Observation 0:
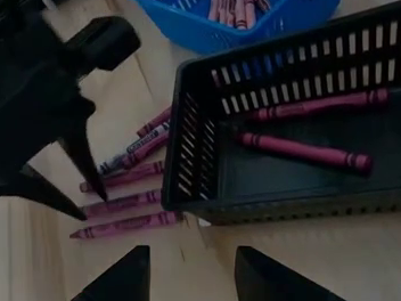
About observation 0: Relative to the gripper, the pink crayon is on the left.
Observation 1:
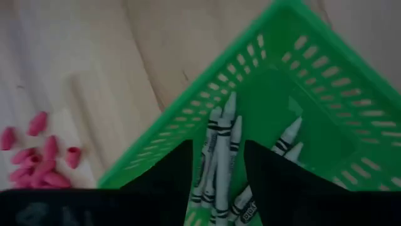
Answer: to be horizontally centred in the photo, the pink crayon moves right.
